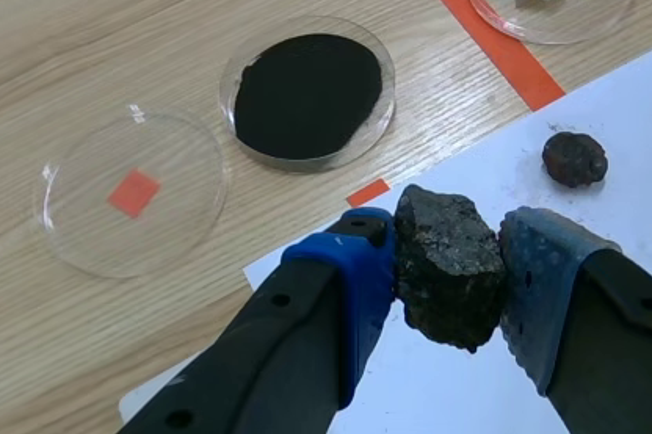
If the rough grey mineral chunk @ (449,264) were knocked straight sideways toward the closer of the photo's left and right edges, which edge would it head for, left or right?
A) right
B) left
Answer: A
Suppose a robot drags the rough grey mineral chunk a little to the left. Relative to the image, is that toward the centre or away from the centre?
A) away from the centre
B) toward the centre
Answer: B
